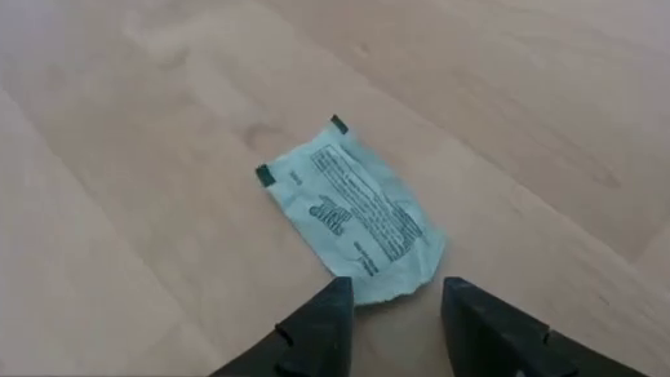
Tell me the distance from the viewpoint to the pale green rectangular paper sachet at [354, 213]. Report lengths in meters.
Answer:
Approximately 0.121 meters
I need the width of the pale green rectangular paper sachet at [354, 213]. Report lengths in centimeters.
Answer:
Approximately 3.4 centimeters
